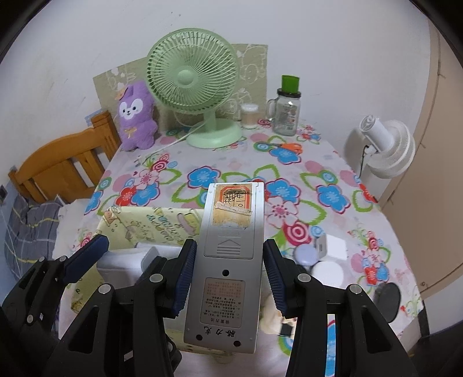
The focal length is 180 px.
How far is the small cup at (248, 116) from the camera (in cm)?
55.8
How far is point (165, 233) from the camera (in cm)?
23.7
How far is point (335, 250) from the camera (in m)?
0.226
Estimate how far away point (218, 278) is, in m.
0.100
